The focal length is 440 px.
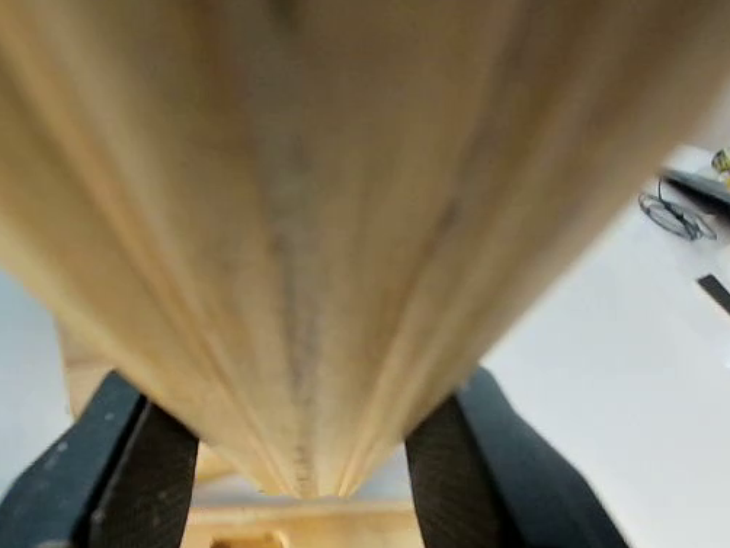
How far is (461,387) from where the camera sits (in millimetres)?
71

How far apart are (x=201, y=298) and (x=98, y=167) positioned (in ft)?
0.057

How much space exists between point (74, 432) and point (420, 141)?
59 mm

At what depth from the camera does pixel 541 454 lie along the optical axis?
0.063m

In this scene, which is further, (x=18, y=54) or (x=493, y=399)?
(x=493, y=399)

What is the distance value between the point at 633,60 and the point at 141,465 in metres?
0.073

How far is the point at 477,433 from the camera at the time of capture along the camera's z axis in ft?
0.209

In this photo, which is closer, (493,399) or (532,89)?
(532,89)

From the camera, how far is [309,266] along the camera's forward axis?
0.048m

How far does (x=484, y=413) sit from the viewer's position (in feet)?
0.220

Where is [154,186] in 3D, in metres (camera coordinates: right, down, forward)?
(-0.020, -0.008, 0.042)

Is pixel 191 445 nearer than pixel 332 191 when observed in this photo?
No

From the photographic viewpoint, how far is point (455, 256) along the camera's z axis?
0.051 meters

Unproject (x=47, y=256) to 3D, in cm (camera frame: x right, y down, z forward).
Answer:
(-3.5, -0.2, 4.6)

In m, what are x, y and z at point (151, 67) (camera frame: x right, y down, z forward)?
(-0.017, -0.017, 0.036)

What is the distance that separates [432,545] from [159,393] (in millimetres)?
53

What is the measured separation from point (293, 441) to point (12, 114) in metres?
0.056

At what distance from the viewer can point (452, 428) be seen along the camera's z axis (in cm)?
6.7

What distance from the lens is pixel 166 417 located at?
6.6 centimetres

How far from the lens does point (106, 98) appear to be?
0.037 metres

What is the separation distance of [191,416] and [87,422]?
0.049 feet
